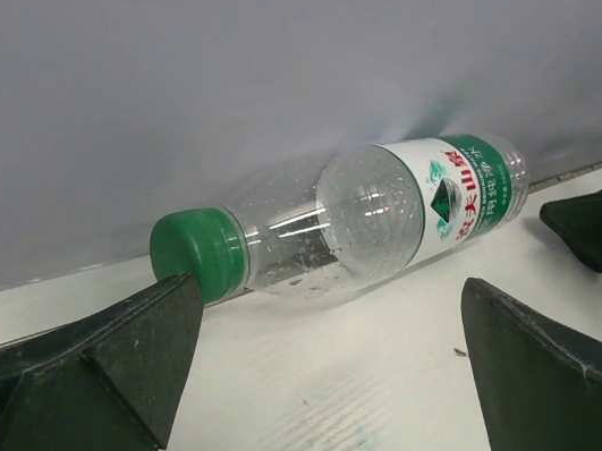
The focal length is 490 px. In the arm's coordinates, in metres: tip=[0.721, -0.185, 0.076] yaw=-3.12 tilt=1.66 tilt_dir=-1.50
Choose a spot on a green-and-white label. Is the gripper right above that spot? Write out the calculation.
Green-and-white label: pixel (456, 164)
Where the gripper would land: (249, 371)
Offset right in the image ≈ 0.066 m
Offset up in the image ≈ 0.100 m
Image right, in the arm's axes = (cos(yaw), sin(yaw)) = (cos(-3.12), sin(-3.12)) = (-1.000, -0.022)
Image up, in the arm's axes = (-sin(yaw), cos(yaw)) = (0.022, -1.000)
Move = offset right × image right + offset up × image up = 0.066 × (-1.000, -0.022) + 0.100 × (0.022, -1.000) = (-0.064, -0.101) m
Goal = tip + move = (0.721, -0.185) + (-0.064, -0.101) = (0.657, -0.286) m
Distance to move = √((-0.064)² + (-0.101)²) = 0.120 m
Lined up (within 0.02 m)? 0.120 ≥ 0.02, so no
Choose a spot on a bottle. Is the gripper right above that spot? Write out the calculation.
Bottle: pixel (349, 213)
Where the gripper would land: (249, 371)
Offset right in the image ≈ 0.014 m
Offset up in the image ≈ 0.050 m
Image right, in the arm's axes = (cos(yaw), sin(yaw)) = (cos(-3.12), sin(-3.12)) = (-1.000, -0.022)
Image up, in the arm's axes = (-sin(yaw), cos(yaw)) = (0.022, -1.000)
Move = offset right × image right + offset up × image up = 0.014 × (-1.000, -0.022) + 0.050 × (0.022, -1.000) = (-0.013, -0.050) m
Goal = tip + move = (0.721, -0.185) + (-0.013, -0.050) = (0.708, -0.235) m
Distance to move = √((-0.013)² + (-0.050)²) = 0.052 m
Lined up (within 0.02 m)? 0.052 ≥ 0.02, so no
